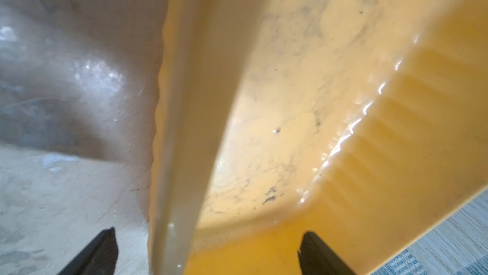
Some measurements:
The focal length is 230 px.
Along the direction of approach, how far does the yellow tub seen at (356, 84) lie ahead of the tips?
Answer: Approx. 0.064 meters.
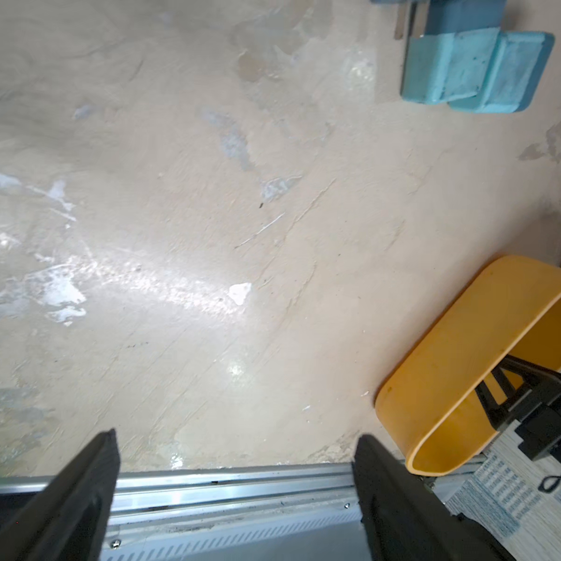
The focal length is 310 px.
Along the direction of approach, how far does the yellow tub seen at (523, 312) lie ahead of the tips?
Answer: Approx. 0.172 meters.
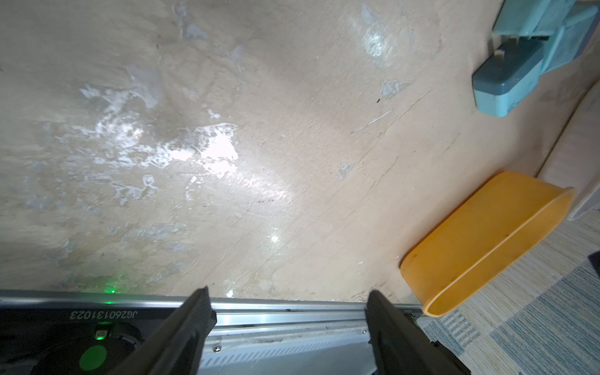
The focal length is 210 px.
Along the direction of approach, how far does the yellow tub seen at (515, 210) lie ahead of the tips?
Answer: Approx. 0.165 meters.
